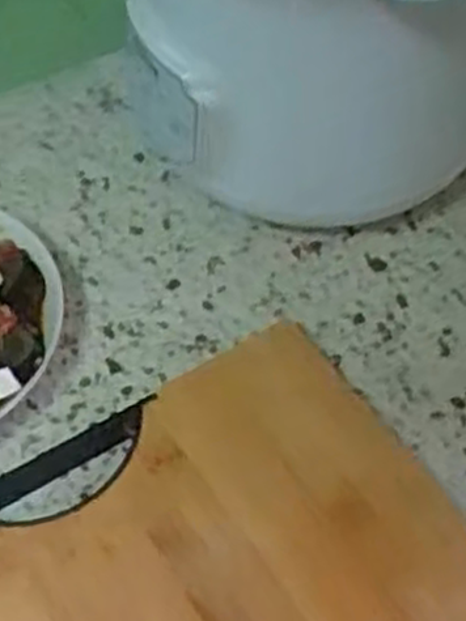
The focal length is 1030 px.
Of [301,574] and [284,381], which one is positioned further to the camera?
[284,381]

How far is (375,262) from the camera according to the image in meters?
0.601

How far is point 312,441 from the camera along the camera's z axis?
0.496 meters

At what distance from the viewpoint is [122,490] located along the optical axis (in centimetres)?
48.1

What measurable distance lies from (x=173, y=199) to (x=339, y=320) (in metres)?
0.132

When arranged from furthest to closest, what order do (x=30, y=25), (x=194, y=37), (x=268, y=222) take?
(x=30, y=25) > (x=268, y=222) > (x=194, y=37)

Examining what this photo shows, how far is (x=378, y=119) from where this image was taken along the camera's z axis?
53.5cm

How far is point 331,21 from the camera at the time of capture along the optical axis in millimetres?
471

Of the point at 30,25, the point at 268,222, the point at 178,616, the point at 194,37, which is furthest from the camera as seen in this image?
the point at 30,25

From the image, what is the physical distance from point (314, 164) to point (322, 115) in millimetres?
37

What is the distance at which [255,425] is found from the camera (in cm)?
49.9

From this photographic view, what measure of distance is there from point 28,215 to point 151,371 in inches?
5.38

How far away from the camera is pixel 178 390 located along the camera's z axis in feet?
1.709

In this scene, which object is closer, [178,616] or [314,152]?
[178,616]

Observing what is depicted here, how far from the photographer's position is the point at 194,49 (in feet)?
1.686

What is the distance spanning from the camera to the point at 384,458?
491mm

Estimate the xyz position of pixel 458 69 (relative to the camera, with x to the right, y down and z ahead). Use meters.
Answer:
(0.111, -0.119, 0.515)

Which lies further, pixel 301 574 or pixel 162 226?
pixel 162 226

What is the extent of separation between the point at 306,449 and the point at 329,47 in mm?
190

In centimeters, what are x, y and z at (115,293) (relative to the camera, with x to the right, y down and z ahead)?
(-6.7, -1.0, 58.4)

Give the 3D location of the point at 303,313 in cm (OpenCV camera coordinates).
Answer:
(3.9, 0.1, 57.8)

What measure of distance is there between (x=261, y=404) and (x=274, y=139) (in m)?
0.141

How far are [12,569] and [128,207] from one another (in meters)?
0.246
